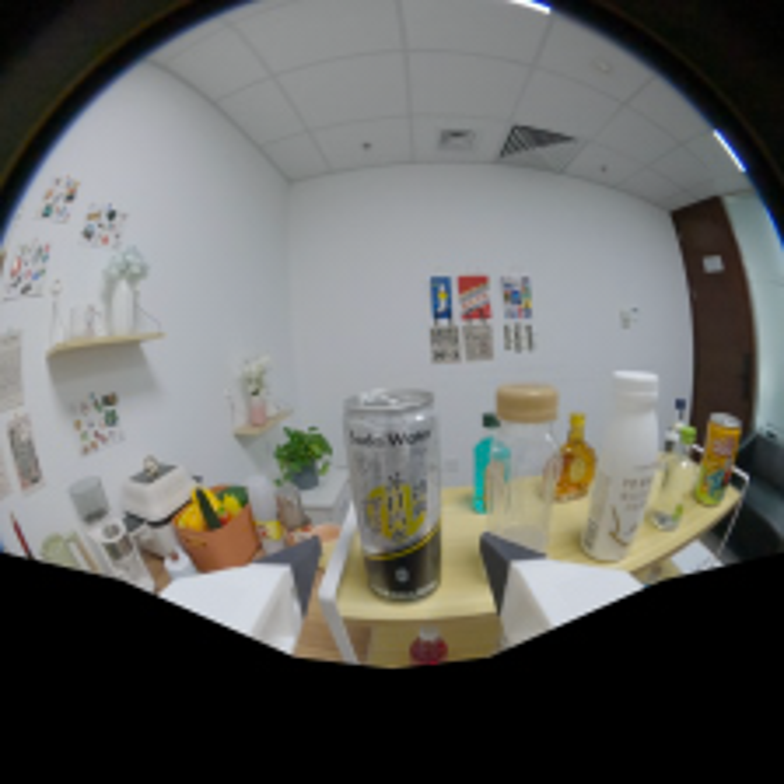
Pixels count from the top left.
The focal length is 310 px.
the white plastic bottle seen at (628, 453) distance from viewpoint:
15.7 cm
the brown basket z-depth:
58.0 cm
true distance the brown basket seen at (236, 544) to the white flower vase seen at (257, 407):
83.9 cm
